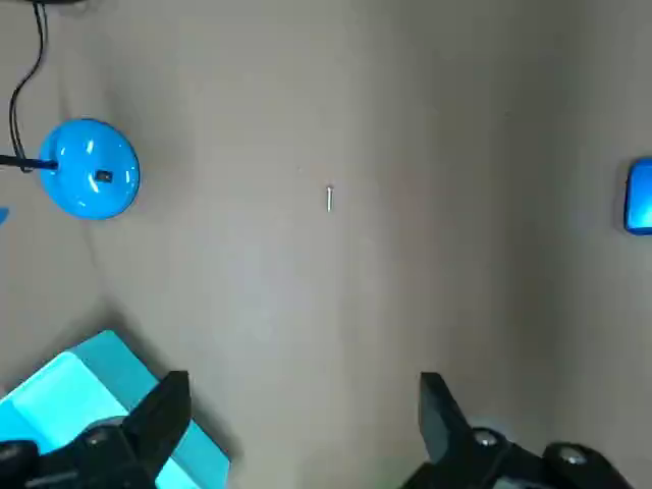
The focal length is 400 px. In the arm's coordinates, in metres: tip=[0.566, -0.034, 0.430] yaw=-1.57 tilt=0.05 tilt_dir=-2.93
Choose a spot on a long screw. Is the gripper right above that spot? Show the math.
Long screw: at (330, 198)
Going straight down, the gripper lands at: (324, 234)
Error right in the image ≈ 0.009 m
Error up in the image ≈ 0.052 m
Image right, in the arm's axes = (cos(yaw), sin(yaw)) = (cos(-1.57), sin(-1.57)) = (0.001, -1.000)
Image up, in the arm's axes = (-sin(yaw), cos(yaw)) = (1.000, 0.001)
Move = error right × image right + error up × image up = 0.009 × (0.001, -1.000) + 0.052 × (1.000, 0.001) = (0.052, -0.009) m
Goal = tip + move = (0.566, -0.034) + (0.052, -0.009) = (0.618, -0.043) m
Distance to move = √(0.052² + (-0.009)²) = 0.053 m
Lined up (within 0.02 m)? 0.053 ≥ 0.02, so no
